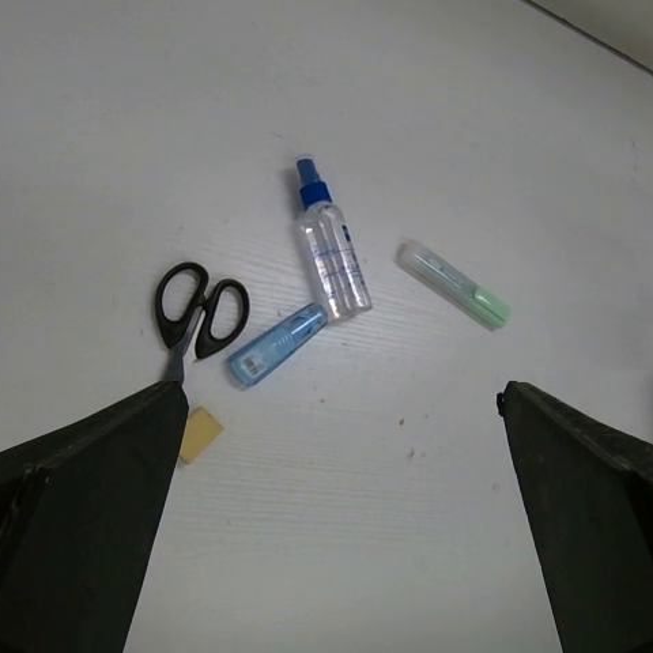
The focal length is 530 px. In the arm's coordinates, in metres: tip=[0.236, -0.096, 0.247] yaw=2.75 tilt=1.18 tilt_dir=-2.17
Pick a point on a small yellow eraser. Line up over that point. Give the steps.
Small yellow eraser: pixel (202, 427)
Going straight down, the gripper lands at: (202, 435)
Offset right in the image ≈ -0.001 m
Offset up in the image ≈ 0.005 m
Image right, in the arm's axes = (cos(yaw), sin(yaw)) = (cos(2.75), sin(2.75)) = (-0.924, 0.382)
Image up, in the arm's axes = (-sin(yaw), cos(yaw)) = (-0.382, -0.924)
Move = offset right × image right + offset up × image up = -0.001 × (-0.924, 0.382) + 0.005 × (-0.382, -0.924) = (-0.001, -0.005) m
Goal = tip + move = (0.236, -0.096) + (-0.001, -0.005) = (0.235, -0.101) m
Length of the move = √((-0.001)² + (-0.005)²) = 0.005 m
Lined up before moving (within 0.02 m)? 0.005 < 0.02, so yes
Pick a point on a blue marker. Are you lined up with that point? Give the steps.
Blue marker: pixel (274, 346)
Going straight down, the gripper lands at: (202, 435)
Offset right in the image ≈ 0.045 m
Offset up in the image ≈ 0.063 m
Image right, in the arm's axes = (cos(yaw), sin(yaw)) = (cos(2.75), sin(2.75)) = (-0.924, 0.382)
Image up, in the arm's axes = (-sin(yaw), cos(yaw)) = (-0.382, -0.924)
Move = offset right × image right + offset up × image up = 0.045 × (-0.924, 0.382) + 0.063 × (-0.382, -0.924) = (-0.066, -0.041) m
Goal = tip + move = (0.236, -0.096) + (-0.066, -0.041) = (0.170, -0.137) m
Length of the move = √((-0.066)² + (-0.041)²) = 0.078 m
Lined up (within 0.02 m)? 0.078 ≥ 0.02, so no
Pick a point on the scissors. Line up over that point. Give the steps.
Scissors: pixel (177, 332)
Going straight down, the gripper lands at: (202, 435)
Offset right in the image ≈ -0.021 m
Offset up in the image ≈ 0.068 m
Image right, in the arm's axes = (cos(yaw), sin(yaw)) = (cos(2.75), sin(2.75)) = (-0.924, 0.382)
Image up, in the arm's axes = (-sin(yaw), cos(yaw)) = (-0.382, -0.924)
Move = offset right × image right + offset up × image up = -0.021 × (-0.924, 0.382) + 0.068 × (-0.382, -0.924) = (-0.007, -0.071) m
Goal = tip + move = (0.236, -0.096) + (-0.007, -0.071) = (0.229, -0.167) m
Length of the move = √((-0.007)² + (-0.071)²) = 0.071 m
Lined up before moving (within 0.02 m)? 0.071 ≥ 0.02, so no
